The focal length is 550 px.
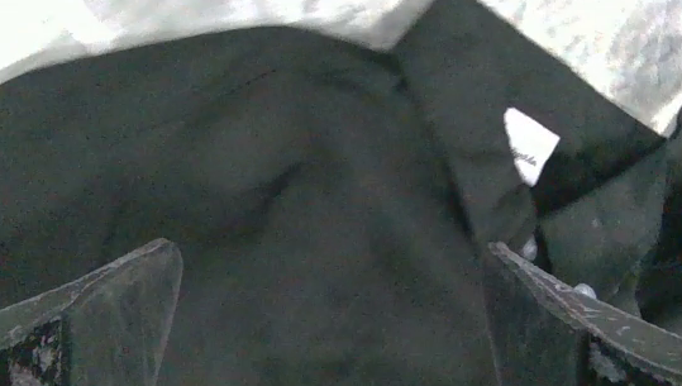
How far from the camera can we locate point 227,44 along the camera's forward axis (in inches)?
8.24

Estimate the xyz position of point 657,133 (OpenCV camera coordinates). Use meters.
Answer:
(0.170, -0.032, 0.289)

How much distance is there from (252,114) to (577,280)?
0.169m

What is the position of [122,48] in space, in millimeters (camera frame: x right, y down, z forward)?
(-83, -55, 208)

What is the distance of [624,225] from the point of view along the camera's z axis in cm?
26.8

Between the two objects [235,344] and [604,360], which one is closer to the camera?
[604,360]

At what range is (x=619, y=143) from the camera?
11.03 inches

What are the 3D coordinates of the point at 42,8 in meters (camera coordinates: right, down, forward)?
(-0.107, -0.066, 0.196)

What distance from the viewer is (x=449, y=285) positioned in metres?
0.276

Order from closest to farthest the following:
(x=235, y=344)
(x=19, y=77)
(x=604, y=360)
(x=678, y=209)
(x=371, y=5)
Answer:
(x=604, y=360), (x=19, y=77), (x=371, y=5), (x=235, y=344), (x=678, y=209)

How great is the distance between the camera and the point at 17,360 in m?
0.077

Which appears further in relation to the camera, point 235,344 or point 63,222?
point 235,344

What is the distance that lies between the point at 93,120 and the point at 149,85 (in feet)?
0.082

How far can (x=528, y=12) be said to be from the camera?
0.247 metres

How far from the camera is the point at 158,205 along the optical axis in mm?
227

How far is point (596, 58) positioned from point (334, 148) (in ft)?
0.459

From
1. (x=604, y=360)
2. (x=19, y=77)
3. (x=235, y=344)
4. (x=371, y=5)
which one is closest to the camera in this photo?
(x=604, y=360)

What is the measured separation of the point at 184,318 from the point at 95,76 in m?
0.111

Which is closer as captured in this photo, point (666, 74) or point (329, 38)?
point (329, 38)

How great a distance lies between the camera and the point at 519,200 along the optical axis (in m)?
0.251

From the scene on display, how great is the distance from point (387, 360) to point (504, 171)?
115mm

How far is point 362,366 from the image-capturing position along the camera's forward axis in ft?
0.930

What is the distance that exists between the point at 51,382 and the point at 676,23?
30.7 cm
